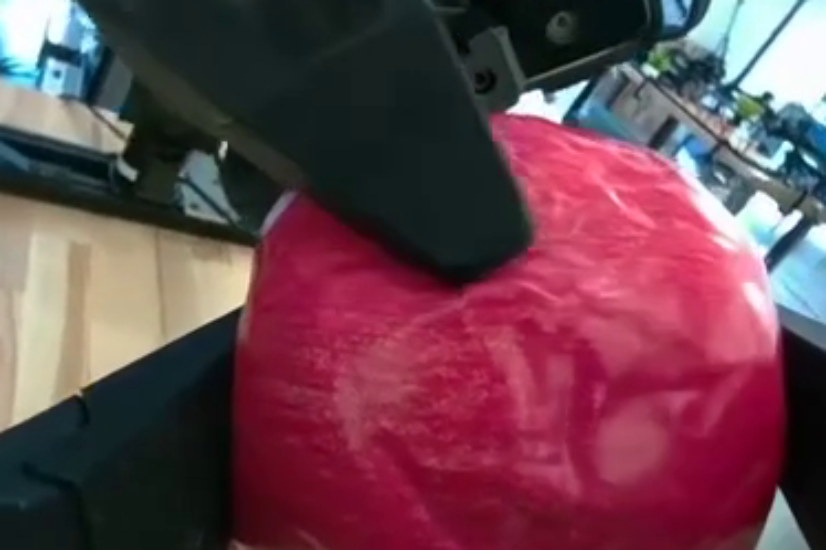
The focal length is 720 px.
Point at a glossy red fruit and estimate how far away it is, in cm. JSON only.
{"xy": [513, 431], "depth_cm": 7.4}
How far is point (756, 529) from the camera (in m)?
0.083
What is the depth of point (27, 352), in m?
0.476
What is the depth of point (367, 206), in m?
0.080
